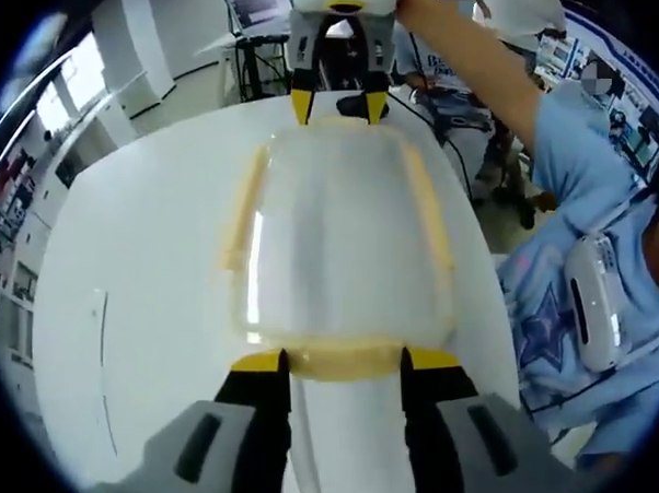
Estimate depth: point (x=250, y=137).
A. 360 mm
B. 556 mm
A

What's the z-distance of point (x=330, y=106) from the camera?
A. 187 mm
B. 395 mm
B

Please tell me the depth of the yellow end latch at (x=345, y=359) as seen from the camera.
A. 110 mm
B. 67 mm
A

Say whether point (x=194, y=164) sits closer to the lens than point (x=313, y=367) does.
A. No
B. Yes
A

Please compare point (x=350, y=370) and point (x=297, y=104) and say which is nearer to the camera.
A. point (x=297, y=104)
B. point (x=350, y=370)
B

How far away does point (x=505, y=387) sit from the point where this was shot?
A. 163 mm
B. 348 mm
A

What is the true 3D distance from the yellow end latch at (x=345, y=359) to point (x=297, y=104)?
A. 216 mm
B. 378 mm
A

